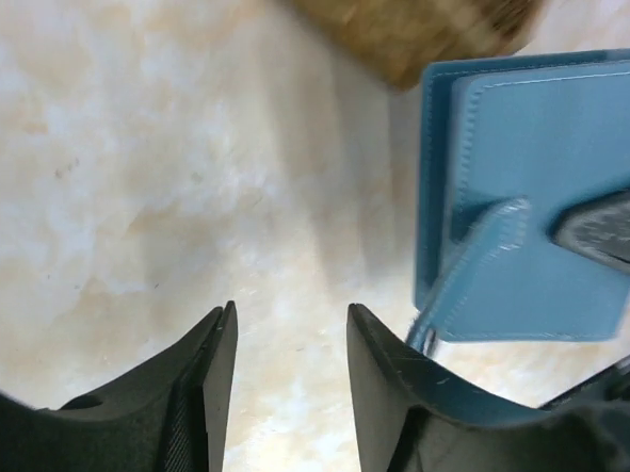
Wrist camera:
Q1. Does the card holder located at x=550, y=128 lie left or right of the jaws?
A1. right

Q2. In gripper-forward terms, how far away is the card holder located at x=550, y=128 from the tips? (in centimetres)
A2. 4 centimeters

